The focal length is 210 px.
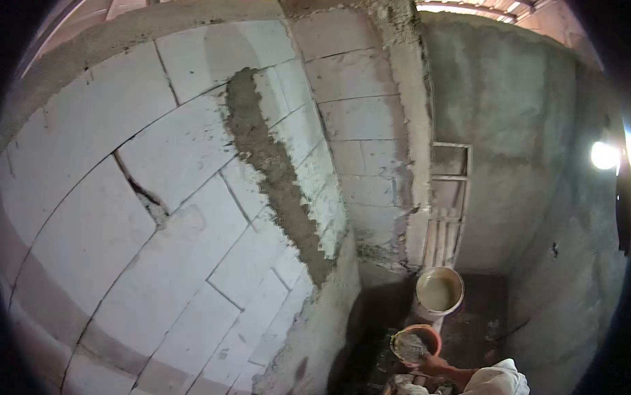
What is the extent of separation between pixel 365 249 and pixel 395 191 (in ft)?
1.985

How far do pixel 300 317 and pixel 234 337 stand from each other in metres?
0.432

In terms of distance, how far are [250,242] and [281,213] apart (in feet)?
0.564

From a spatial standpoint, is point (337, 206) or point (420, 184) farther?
point (337, 206)

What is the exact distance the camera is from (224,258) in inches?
21.51

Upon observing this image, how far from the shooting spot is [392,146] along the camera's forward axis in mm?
893

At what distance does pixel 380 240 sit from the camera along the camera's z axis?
1.355m

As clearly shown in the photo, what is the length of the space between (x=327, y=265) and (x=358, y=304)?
1.944 meters

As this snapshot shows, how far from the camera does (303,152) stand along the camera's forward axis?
86.5cm

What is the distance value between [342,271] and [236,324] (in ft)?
2.930

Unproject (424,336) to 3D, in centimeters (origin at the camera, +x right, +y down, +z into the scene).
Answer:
(66.3, 82.9, 94.5)

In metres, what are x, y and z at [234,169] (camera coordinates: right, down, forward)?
(-0.227, -0.080, 0.559)

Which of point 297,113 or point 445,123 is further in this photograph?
point 445,123

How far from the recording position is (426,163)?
840 mm

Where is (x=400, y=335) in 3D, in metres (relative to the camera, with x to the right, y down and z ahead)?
(0.525, 0.841, 1.012)

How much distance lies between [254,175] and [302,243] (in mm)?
412

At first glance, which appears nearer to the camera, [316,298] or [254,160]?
[254,160]

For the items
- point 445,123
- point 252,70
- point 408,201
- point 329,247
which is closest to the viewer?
point 252,70

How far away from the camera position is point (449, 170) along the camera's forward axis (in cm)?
178.2

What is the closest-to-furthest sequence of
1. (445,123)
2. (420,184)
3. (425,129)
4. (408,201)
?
1. (425,129)
2. (420,184)
3. (408,201)
4. (445,123)

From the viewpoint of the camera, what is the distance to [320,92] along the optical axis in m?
0.875

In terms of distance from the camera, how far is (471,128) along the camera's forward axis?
4.947 feet

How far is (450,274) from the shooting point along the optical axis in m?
1.005
